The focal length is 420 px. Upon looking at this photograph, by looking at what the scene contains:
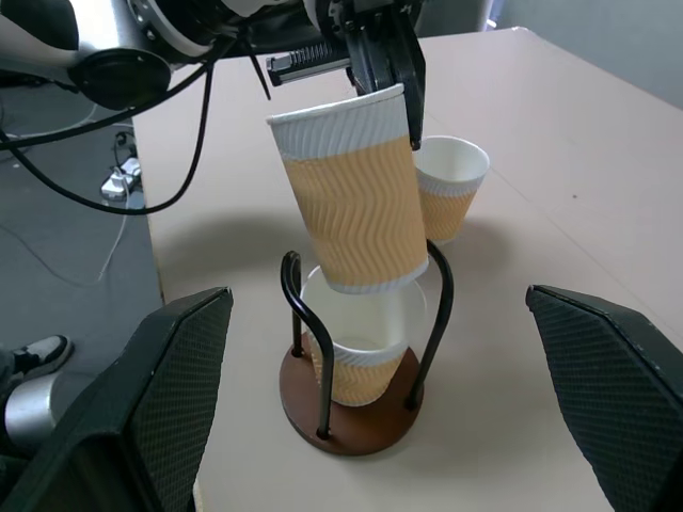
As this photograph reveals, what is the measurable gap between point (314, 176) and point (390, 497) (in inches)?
7.97

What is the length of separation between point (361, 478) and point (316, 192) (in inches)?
7.35

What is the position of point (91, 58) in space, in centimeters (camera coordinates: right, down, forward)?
(-16.7, -13.5, 28.4)

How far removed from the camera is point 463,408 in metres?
0.295

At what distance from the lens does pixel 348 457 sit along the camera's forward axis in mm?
270

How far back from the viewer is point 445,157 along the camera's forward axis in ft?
1.276

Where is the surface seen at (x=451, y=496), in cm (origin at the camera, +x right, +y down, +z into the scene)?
(7.1, 14.9, 25.7)

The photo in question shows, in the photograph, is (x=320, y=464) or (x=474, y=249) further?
(x=474, y=249)

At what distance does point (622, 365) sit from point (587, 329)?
0.034ft

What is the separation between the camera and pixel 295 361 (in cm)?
30.8

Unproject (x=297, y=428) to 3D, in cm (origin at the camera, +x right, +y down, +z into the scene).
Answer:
(-2.6, 11.4, 27.7)

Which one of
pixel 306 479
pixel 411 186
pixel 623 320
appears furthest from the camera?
pixel 306 479

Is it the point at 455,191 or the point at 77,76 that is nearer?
the point at 77,76

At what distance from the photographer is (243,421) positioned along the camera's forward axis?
0.927 feet

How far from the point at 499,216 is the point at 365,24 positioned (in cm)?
29.8

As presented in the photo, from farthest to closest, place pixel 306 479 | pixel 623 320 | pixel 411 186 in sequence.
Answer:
pixel 306 479
pixel 411 186
pixel 623 320

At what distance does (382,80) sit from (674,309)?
354 mm

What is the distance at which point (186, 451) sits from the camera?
0.073 meters

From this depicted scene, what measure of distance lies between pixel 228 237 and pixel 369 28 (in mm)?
253

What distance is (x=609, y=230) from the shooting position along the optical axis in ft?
1.431

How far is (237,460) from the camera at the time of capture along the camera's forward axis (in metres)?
0.266

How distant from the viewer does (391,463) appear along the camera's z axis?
26.9 cm
